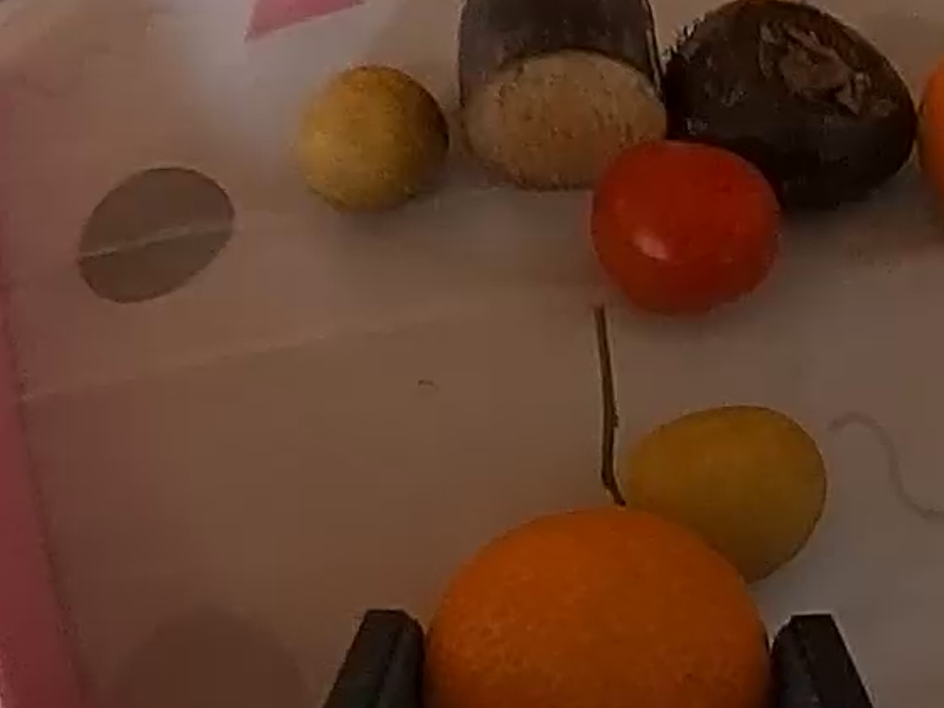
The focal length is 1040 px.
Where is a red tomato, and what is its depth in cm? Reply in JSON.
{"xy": [683, 226], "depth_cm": 15.3}
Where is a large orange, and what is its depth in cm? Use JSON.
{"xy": [599, 686], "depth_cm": 10.4}
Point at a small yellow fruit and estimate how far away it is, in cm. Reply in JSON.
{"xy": [725, 484], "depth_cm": 13.3}
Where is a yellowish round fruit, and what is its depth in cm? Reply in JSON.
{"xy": [371, 139], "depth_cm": 16.4}
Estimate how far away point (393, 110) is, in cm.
16.5
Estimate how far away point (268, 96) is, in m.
0.194
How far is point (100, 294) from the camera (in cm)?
17.0
